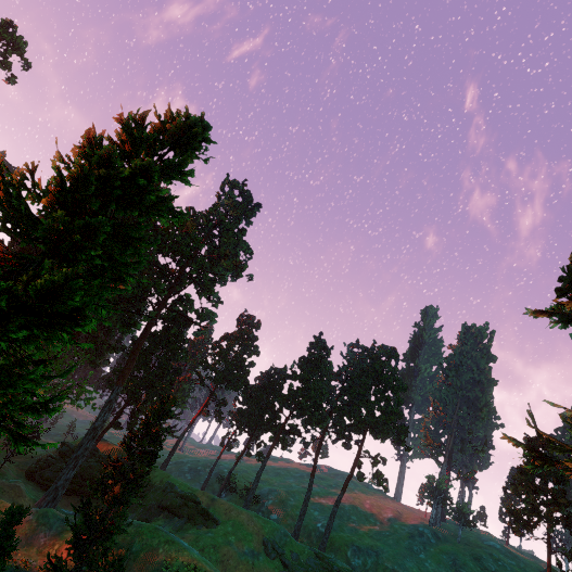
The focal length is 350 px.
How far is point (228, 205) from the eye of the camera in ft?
196

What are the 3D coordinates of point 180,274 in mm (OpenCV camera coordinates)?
(-16118, -1819, 51367)

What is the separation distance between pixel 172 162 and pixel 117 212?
3005 millimetres

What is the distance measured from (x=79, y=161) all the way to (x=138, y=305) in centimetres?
4971

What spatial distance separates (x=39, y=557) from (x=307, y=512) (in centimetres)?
4704

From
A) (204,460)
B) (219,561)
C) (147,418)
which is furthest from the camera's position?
(204,460)

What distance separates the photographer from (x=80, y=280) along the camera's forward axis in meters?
9.35

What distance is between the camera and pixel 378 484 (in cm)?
5850

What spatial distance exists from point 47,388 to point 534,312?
123 feet

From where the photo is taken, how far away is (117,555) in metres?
20.8

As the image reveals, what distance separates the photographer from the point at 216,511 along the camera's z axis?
44.5 meters

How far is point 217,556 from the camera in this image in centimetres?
3774

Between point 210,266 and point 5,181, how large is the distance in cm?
4696

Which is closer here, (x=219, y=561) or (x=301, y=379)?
(x=219, y=561)

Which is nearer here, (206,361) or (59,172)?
(59,172)

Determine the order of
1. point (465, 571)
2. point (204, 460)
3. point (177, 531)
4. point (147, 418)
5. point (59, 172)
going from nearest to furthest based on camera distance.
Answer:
point (59, 172), point (147, 418), point (177, 531), point (465, 571), point (204, 460)

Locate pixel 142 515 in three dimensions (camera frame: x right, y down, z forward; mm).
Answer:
(-17610, 27866, 41126)

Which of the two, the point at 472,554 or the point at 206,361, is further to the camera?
the point at 472,554

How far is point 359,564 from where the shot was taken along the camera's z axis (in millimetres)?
53803

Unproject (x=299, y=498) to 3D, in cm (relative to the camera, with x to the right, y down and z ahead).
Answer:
(217, 4121, 6775)

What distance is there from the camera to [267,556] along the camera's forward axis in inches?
1644

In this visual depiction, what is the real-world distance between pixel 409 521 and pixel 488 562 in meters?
13.3

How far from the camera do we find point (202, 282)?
56.7m
